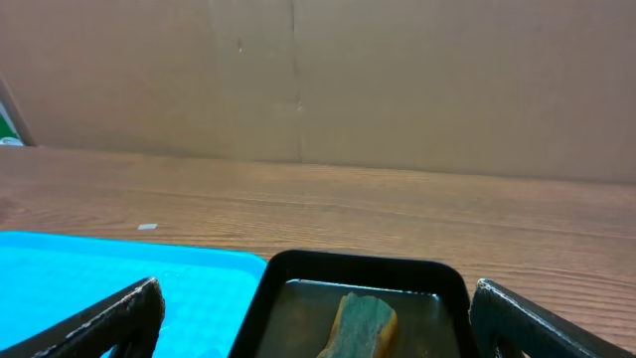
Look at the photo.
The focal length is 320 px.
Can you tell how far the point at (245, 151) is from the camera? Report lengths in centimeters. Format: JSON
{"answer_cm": 68.9}

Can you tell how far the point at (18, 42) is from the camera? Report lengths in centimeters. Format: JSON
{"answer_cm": 72.1}

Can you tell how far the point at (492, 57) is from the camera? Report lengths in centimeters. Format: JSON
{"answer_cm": 51.4}

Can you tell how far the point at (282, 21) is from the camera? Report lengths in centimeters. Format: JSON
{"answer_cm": 54.9}

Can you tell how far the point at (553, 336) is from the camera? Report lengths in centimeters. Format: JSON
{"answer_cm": 6.3}

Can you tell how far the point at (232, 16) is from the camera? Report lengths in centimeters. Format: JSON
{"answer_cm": 56.2}

